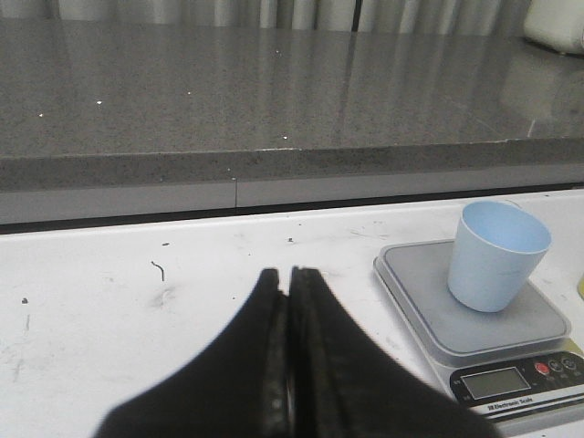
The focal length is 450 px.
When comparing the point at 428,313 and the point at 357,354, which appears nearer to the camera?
the point at 357,354

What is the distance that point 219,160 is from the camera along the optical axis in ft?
1.728

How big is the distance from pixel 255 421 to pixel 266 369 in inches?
0.70

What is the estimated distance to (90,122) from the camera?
21.82 inches

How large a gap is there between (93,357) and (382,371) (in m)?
0.380

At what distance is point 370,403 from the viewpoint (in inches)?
2.49

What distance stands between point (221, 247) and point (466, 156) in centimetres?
35.4

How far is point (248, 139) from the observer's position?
0.555 meters

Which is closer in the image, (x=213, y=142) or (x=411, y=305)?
(x=411, y=305)

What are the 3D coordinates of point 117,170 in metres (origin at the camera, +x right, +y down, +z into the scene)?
(-0.197, -0.032, 0.505)

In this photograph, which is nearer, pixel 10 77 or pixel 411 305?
pixel 411 305

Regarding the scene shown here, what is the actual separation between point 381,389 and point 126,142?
504 millimetres

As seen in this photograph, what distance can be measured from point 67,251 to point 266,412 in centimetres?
49.9

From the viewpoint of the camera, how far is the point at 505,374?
1.255 feet

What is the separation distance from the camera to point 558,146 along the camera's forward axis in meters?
0.647

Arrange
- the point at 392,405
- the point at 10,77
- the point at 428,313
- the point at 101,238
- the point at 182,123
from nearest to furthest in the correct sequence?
1. the point at 392,405
2. the point at 428,313
3. the point at 101,238
4. the point at 182,123
5. the point at 10,77

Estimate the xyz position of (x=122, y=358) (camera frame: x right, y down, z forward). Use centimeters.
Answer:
(-14.7, 13.7, 38.8)

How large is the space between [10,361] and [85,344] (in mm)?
58

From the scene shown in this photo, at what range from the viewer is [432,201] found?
0.652 meters

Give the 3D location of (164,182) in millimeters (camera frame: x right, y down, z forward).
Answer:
(-151, -20, 529)

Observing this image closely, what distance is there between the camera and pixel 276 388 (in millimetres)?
70

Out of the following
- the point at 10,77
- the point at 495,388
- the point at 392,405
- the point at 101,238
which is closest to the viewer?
the point at 392,405

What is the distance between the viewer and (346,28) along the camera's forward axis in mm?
1131
